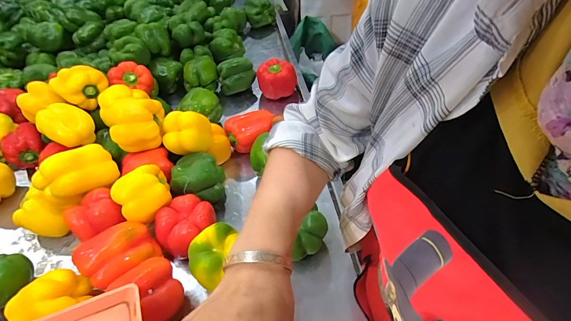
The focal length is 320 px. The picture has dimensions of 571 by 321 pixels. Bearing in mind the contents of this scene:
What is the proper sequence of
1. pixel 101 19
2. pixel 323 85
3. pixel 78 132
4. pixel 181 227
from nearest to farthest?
pixel 323 85, pixel 181 227, pixel 78 132, pixel 101 19

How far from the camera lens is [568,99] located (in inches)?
5.36

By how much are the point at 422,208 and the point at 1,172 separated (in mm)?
751

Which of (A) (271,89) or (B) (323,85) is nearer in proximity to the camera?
(B) (323,85)

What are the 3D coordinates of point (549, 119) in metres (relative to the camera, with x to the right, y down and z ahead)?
(0.113, -0.017, 0.136)

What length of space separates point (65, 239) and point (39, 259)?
0.046 metres

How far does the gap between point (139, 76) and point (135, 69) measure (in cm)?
1.7

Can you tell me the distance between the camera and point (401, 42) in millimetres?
236

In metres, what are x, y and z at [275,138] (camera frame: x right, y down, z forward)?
(-0.011, -0.024, 0.354)

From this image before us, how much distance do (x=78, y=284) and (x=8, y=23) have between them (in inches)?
40.21

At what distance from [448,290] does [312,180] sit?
0.161m

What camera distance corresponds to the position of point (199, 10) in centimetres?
94.9

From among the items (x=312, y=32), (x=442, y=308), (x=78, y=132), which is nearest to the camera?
(x=442, y=308)

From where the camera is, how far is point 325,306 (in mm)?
485

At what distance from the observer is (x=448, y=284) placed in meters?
0.213

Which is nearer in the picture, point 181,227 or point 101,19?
point 181,227

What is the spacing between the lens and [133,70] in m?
0.696

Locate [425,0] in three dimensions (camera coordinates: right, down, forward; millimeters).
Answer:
(95, -108, 215)

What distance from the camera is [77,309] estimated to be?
36.6 centimetres

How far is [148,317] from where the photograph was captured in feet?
1.348

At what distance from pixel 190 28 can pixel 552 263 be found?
88.5cm

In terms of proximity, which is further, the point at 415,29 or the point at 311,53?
the point at 311,53

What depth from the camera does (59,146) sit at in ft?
1.947
